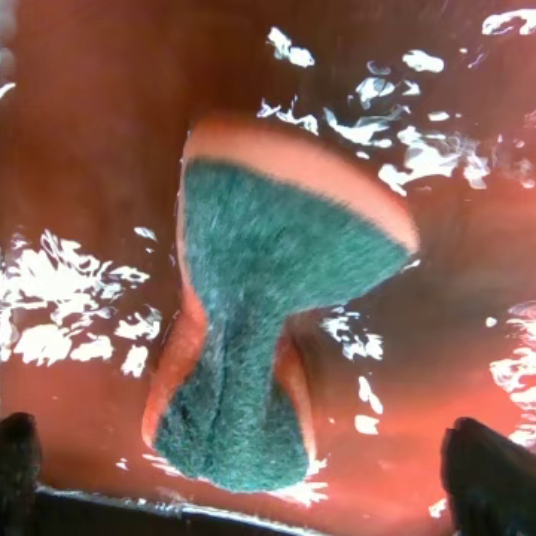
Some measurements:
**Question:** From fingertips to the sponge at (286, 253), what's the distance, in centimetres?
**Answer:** The gap is 3.8 centimetres.

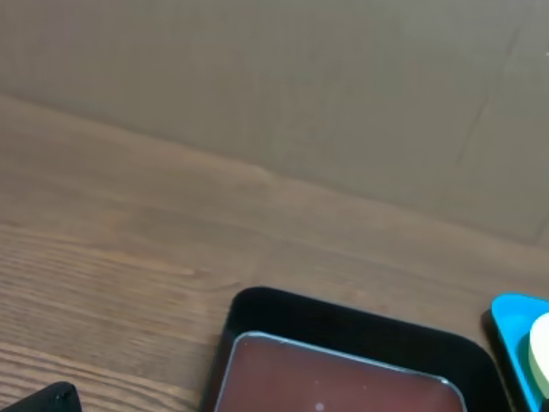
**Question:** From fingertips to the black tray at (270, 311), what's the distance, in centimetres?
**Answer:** The gap is 24.3 centimetres.

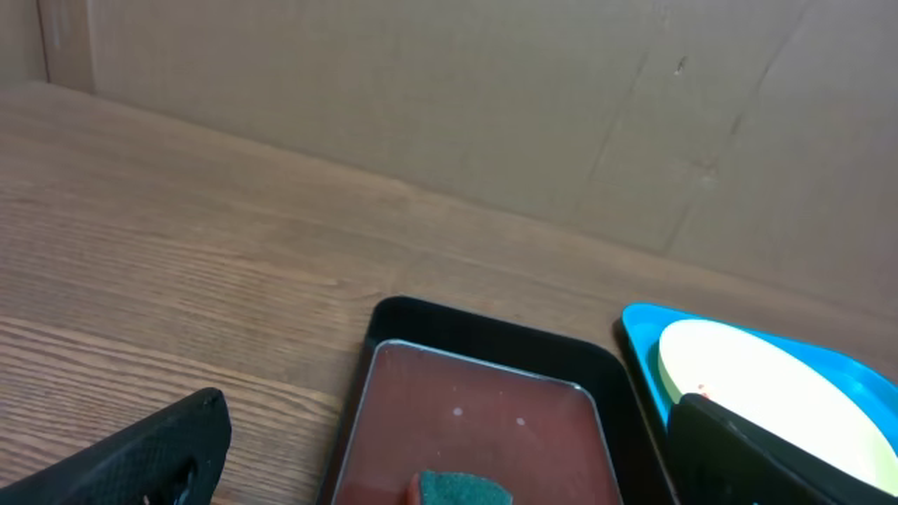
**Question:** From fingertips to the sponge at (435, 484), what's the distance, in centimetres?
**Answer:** The gap is 15.9 centimetres.

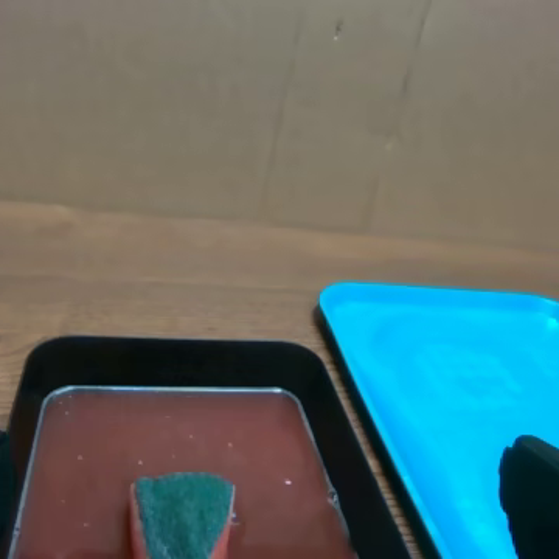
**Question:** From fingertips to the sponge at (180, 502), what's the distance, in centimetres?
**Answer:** The gap is 17.2 centimetres.

